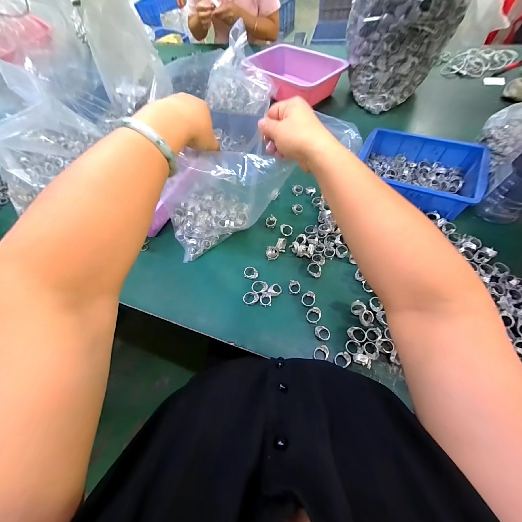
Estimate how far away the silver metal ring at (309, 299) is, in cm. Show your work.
Edges: (308, 290), (308, 307)
Physical span ≈ 3.3 cm
Span in the image = 307 - 290 = 17 px
Focal length ≈ 220 px
Depth = focal length * physical span / span in the image = 220 * 3.3 / 17 = 42.7 cm
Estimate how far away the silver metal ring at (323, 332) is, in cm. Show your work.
Edges: (314, 333), (330, 333)
Physical span ≈ 3.0 cm
Span in the image = 330 - 314 = 16 px
Depth = focal length * physical span / span in the image = 220 * 3.0 / 16 = 41.2 cm
